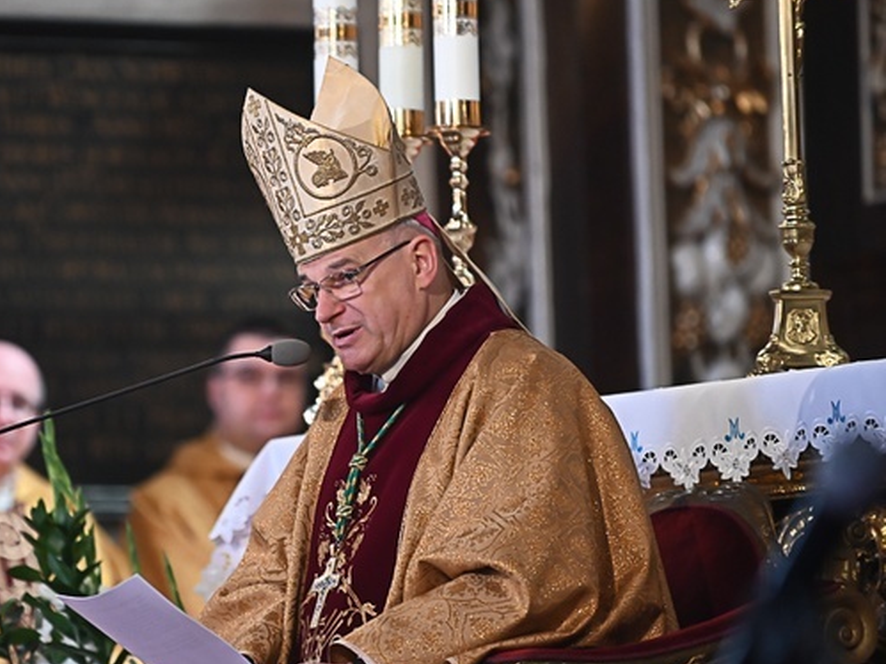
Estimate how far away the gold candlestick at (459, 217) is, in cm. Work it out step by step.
Endpoints: (404, 108), (474, 283)
Real size: about 39.3 cm
Size in pixels = sqrt((474 - 404)^2 + (283 - 108)^2) = 188 px
Focal length: about 4110 px
Depth = focal length * real size / size in pixels = 4110 * 39.3 / 188 = 859.2 cm
